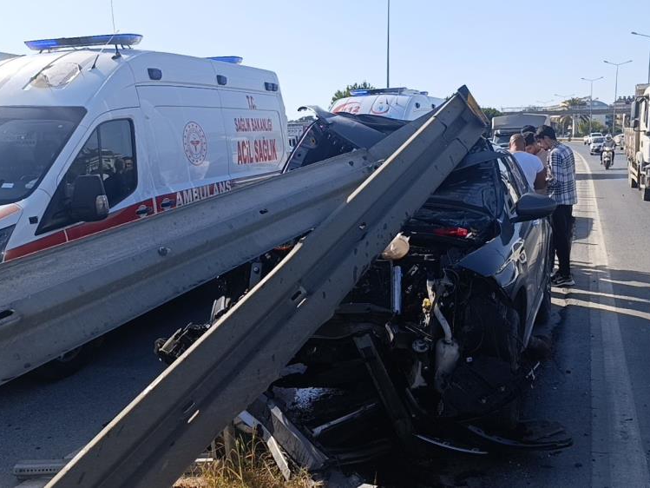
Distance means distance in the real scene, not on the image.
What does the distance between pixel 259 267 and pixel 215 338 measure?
2.17 m

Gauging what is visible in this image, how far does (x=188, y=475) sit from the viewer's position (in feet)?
13.6

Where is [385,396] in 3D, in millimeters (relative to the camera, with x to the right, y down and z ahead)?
(327, 818, 3944)

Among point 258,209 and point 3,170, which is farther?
point 3,170

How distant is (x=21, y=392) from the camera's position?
613 cm

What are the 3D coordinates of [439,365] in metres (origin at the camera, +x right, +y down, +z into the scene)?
(0.64, 0.68, 4.08)

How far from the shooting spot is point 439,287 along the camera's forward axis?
4297 millimetres

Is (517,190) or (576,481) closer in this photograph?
(576,481)

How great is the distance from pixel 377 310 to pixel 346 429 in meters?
0.72

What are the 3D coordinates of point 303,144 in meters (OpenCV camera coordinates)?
(-0.17, -0.80, 5.97)

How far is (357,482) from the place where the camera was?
396 centimetres

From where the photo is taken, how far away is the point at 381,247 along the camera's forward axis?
334 cm

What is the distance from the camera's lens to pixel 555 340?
22.1 ft

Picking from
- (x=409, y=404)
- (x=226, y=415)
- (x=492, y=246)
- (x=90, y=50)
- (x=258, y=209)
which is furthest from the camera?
(x=90, y=50)

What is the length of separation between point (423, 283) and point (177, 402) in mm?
2430

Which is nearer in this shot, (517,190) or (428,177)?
(428,177)

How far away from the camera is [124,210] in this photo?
7.13 metres

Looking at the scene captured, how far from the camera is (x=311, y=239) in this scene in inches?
118

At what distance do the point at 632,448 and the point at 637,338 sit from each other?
2.46 metres

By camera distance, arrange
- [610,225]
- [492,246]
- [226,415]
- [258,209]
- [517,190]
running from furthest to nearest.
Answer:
[610,225] > [517,190] > [492,246] > [258,209] > [226,415]

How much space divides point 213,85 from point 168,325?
2.98 m

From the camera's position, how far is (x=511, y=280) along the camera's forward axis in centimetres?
474

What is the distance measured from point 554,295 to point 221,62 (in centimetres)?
501
